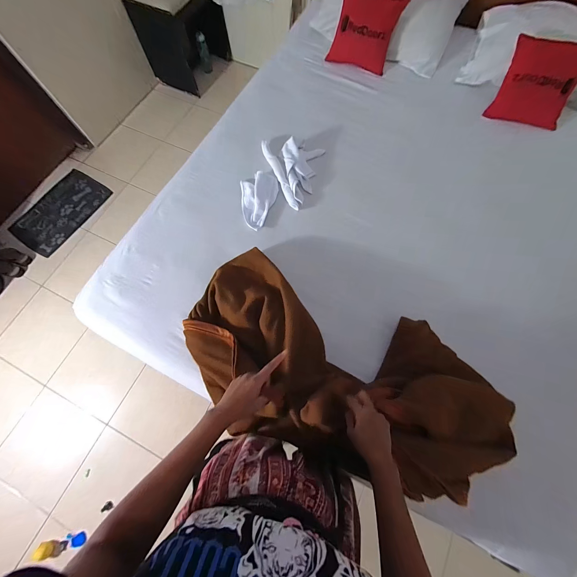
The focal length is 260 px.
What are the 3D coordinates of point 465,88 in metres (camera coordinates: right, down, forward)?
(0.777, -0.878, 1.133)

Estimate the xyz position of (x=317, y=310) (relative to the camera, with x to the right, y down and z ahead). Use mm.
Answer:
(115, 87, 1009)

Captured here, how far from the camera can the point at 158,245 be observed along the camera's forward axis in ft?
2.898

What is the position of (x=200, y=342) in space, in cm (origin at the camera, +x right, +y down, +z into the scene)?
(-24.5, 15.2, 71.8)

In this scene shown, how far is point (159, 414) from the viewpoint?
1.328 metres

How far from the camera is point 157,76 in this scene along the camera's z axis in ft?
6.686

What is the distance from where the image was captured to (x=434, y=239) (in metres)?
1.141

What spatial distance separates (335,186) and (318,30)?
886 millimetres

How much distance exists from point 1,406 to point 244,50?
2.862 metres

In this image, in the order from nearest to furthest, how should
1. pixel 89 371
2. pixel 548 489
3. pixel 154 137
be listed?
pixel 548 489
pixel 89 371
pixel 154 137

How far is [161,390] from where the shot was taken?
1.353m

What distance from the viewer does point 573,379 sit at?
703mm

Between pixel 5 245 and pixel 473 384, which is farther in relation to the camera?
pixel 5 245

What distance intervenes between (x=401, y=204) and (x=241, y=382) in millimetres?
1122

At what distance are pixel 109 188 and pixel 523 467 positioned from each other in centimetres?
253.5

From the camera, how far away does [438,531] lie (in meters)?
1.295

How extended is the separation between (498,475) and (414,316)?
2.058ft

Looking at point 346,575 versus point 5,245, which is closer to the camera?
point 346,575

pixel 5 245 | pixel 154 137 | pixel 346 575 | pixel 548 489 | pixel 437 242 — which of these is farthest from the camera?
pixel 154 137

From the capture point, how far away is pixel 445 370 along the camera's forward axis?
0.713 m

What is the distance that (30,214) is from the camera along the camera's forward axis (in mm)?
1678

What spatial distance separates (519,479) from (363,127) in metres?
1.488

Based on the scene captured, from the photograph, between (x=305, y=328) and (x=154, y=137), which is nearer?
(x=305, y=328)
